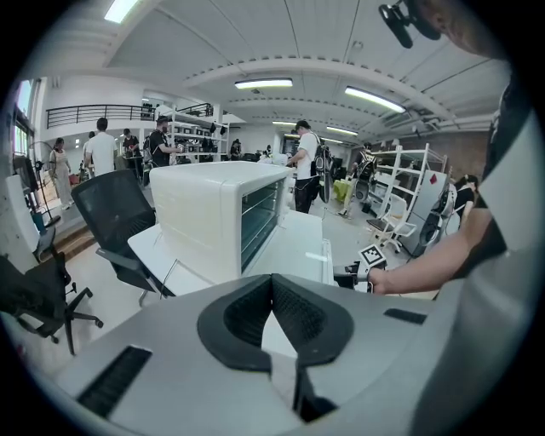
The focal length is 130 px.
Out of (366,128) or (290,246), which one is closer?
(290,246)

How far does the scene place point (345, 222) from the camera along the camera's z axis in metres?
2.525

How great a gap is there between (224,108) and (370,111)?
4.682m

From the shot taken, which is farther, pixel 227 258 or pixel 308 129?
pixel 308 129

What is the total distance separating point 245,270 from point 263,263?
0.274 ft

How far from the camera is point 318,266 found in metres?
0.401

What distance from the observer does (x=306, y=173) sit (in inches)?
67.14

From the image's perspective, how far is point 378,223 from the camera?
5.432ft

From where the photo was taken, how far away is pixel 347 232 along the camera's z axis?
2.187 m

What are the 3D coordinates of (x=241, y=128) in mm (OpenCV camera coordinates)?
(-1200, -3442, 4495)

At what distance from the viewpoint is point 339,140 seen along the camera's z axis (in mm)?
4178

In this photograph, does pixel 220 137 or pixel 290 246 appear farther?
pixel 220 137

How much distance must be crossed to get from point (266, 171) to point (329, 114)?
4.804 m

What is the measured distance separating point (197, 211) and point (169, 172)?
104 millimetres

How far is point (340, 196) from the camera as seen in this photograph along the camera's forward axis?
11.536ft

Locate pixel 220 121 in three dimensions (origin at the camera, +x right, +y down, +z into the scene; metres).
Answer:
(-1.642, -3.026, 3.480)

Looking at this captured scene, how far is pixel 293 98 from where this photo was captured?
9.555 ft

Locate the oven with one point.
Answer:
[217,213]
